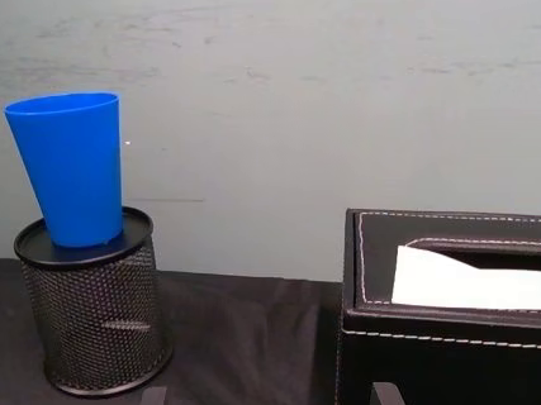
depth of point (264,6)
I need it in centimetres. Tell me briefly. Depth: 63.7 cm.
please estimate depth for point (294,237)
I need it in centimetres. Answer in a sentence. I'd say 74.9 cm.
Report the depth value at point (186,267). I need it in centimetres. Tell me briefly. Depth: 79.2 cm.
Out of point (57,230) and point (284,55), which is closer in? Answer in a sentence. It looks like point (57,230) is nearer.
Any idea how far point (540,174) is from point (294,237)? I need it in centimetres. Answer in a sentence. The distance is about 33.3 cm.
Checking: how far is point (57,230) from point (43,51)? I need it in centimetres. Tell me briefly. About 50.4 cm.
Estimate the camera's range to point (540,174). I need it in centimetres. Answer in a sentence. The depth is 67.3 cm.
